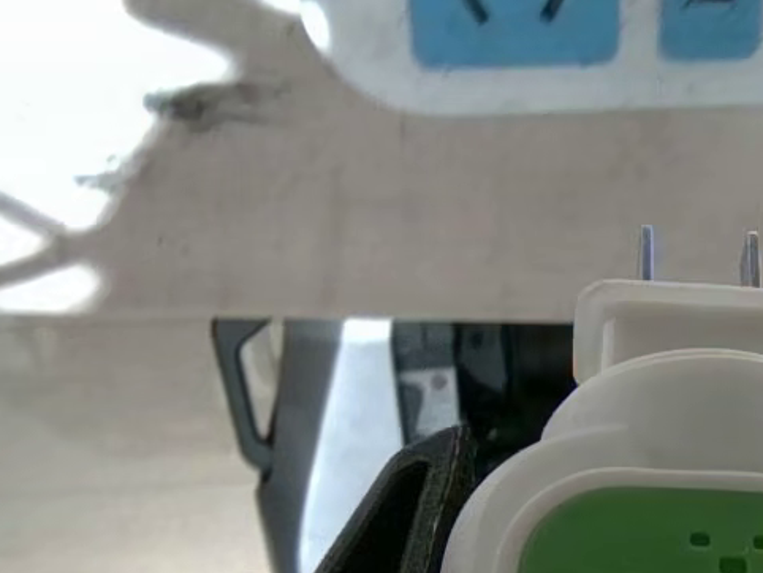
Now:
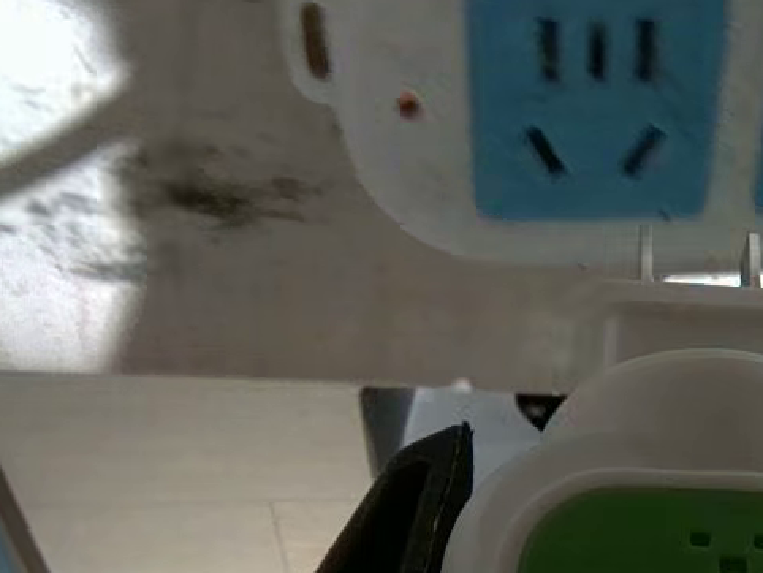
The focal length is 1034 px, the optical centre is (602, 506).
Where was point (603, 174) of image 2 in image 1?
[524, 20]
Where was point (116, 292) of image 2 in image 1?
[94, 207]
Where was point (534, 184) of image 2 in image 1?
[464, 31]
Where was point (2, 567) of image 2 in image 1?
out of view
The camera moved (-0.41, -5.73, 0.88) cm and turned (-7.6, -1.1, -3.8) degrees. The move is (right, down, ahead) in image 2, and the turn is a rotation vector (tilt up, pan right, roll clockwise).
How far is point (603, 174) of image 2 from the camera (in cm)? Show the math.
Match in image 1: (524, 20)
Lens distortion: small
With the camera's turn undone = (524, 20) rotated by (7.6, 1.1, 3.8) degrees = (578, -163)
Shift in y = -163 - 174 = -337 px
Pixels from centre = -163 - 506 = -669 px
Depth = (focal length * move down - pixels from centre * move ahead) / shift = (1034 * (-5.73) - (-669) * 0.88) / (-337) = (-5924.82 - (-588.72)) / (-337) = -5336.1 / (-337) = 15.8 cm
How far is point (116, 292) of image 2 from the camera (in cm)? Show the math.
Match in image 1: (94, 207)
Lens distortion: small
With the camera's turn undone = (94, 207) rotated by (7.6, 1.1, 3.8) degrees = (120, 21)
Shift in y = 21 - 292 = -271 px
Pixels from centre = 21 - 506 = -485 px
Depth = (focal length * move down - pixels from centre * move ahead) / shift = (1034 * (-5.73) - (-485) * 0.88) / (-271) = (-5924.82 - (-426.8)) / (-271) = -5498.02 / (-271) = 20.3 cm
